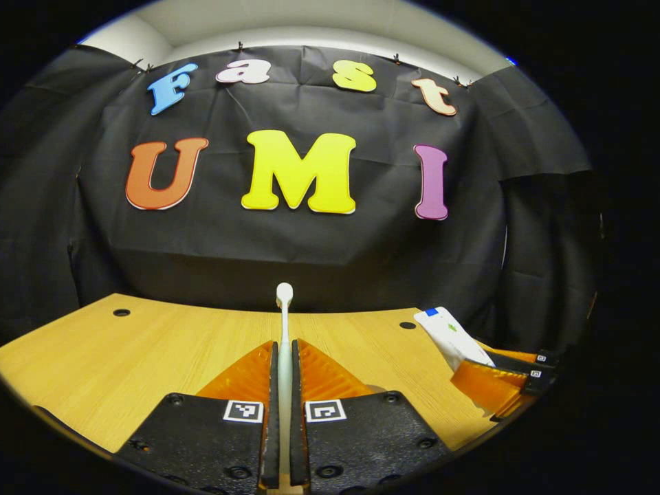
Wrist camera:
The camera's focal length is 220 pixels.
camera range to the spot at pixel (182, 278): 21in
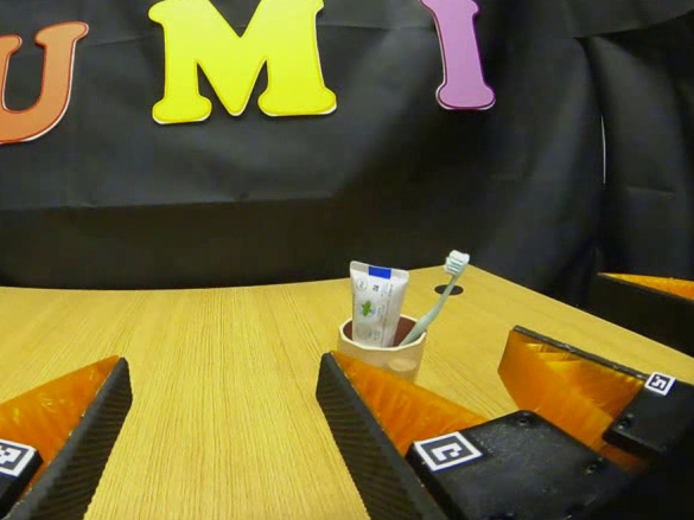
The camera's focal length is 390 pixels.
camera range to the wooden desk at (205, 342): 16in
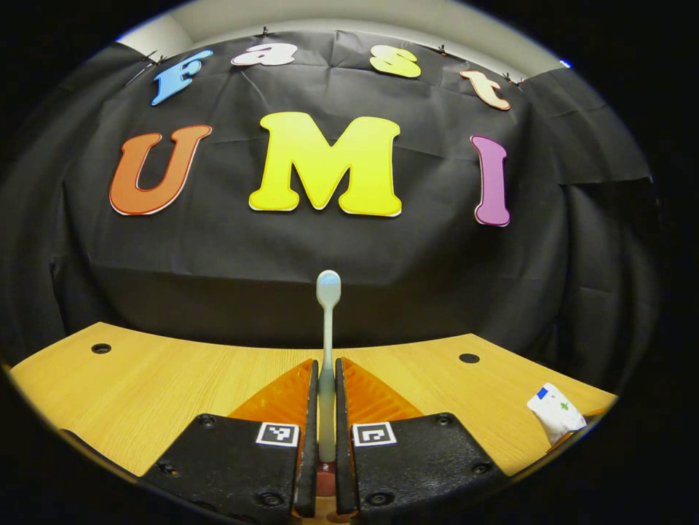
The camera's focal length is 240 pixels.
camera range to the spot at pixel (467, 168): 21in
